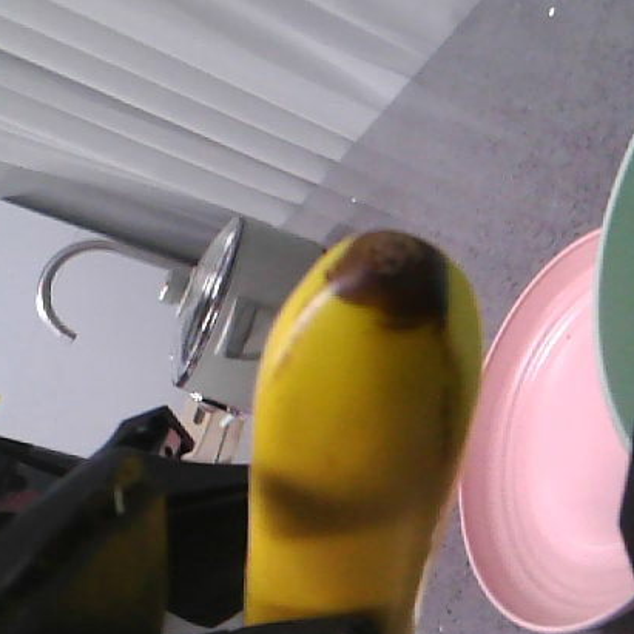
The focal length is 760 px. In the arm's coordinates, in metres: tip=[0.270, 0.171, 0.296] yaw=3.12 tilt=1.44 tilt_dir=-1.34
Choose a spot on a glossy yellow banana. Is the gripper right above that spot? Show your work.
Glossy yellow banana: pixel (369, 375)
Going straight down, the gripper lands at: (392, 497)
Offset right in the image ~ 0.021 m (as if seen from straight overhead; perspective puts the point's pixel left of the landing spot)
Offset up in the image ~ -0.001 m
Image right, in the arm's axes = (cos(yaw), sin(yaw)) = (cos(3.12), sin(3.12)) = (-1.000, 0.022)
Image up, in the arm's axes = (-sin(yaw), cos(yaw)) = (-0.022, -1.000)
Move = offset right * image right + offset up * image up = 0.021 * (-1.000, 0.022) + (-0.001) * (-0.022, -1.000) = (-0.021, 0.001) m
Goal = tip + move = (0.270, 0.171) + (-0.021, 0.001) = (0.249, 0.172) m
Distance to move = sqrt((-0.021)**2 + 0.001**2) = 0.021 m
Lined up (within 0.02 m)? 0.021 >= 0.02, so no
